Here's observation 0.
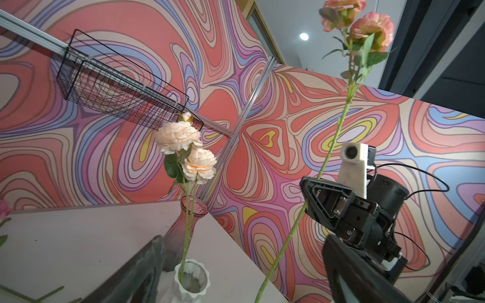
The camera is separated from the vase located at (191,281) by thirty-three centimetres.
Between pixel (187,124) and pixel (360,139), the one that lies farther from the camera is pixel (360,139).
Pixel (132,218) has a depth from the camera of sixty-seven centimetres.
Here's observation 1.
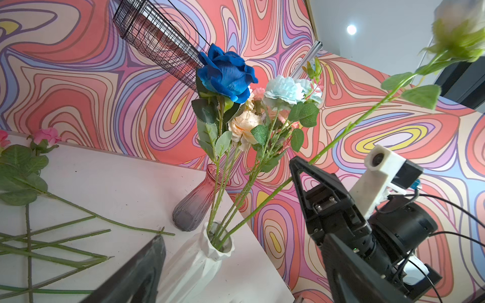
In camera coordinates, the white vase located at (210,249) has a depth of twenty-eight centimetres.
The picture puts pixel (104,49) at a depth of forty-nine centimetres.
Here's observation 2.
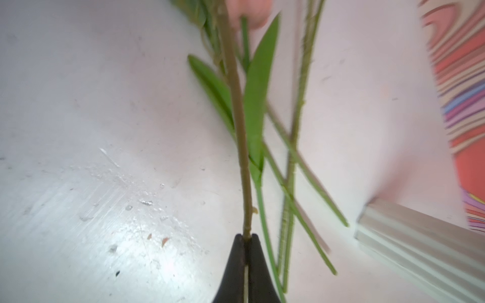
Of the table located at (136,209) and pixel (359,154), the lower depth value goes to the table located at (136,209).
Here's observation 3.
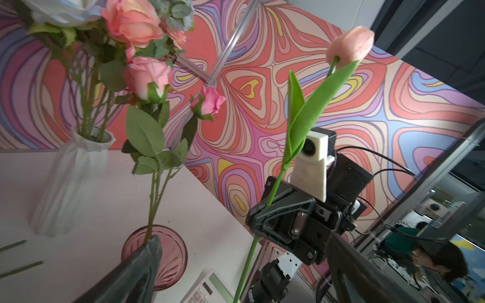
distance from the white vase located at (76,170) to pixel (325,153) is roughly forty-five centimetres
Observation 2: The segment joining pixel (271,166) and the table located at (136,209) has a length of twelve centimetres.
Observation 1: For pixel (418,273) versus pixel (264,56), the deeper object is pixel (264,56).
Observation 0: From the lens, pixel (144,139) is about seventy centimetres away.
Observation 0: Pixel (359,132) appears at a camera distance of seventy-five centimetres.
